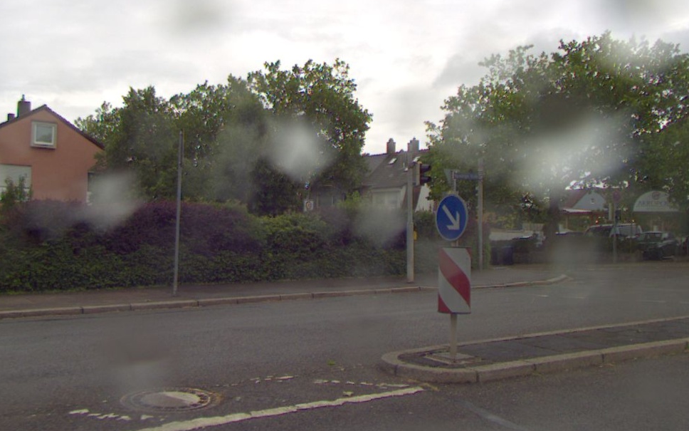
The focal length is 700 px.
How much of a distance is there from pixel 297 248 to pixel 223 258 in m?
2.18

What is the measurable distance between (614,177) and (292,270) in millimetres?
33425

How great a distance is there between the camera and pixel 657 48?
40.8 metres

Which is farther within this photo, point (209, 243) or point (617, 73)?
point (617, 73)

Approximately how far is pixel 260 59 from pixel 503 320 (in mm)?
52524

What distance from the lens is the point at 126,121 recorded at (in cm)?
3752

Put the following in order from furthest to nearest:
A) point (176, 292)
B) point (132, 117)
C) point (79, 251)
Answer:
point (132, 117), point (79, 251), point (176, 292)

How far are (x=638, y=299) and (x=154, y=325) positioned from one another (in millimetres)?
9542

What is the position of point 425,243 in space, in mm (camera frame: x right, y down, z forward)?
(750, 257, 6844)

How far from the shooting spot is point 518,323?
21.6 ft

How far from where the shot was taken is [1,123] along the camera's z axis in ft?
129

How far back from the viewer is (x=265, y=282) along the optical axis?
17.3 m

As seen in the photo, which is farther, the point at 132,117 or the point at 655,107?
the point at 655,107

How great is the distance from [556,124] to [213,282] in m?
33.0

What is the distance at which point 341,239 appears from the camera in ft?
61.5

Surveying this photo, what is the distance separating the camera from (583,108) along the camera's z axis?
124ft

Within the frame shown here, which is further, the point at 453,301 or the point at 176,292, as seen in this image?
the point at 176,292

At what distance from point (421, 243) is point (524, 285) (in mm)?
981

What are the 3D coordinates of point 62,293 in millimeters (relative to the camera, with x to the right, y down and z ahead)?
(-5116, 1370, 12199)

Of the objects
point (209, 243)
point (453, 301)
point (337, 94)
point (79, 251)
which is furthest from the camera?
point (337, 94)

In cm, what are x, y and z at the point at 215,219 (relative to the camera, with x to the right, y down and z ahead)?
(-308, 10, 1634)

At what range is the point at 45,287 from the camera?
43.3 ft

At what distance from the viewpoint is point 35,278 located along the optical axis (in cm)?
1362
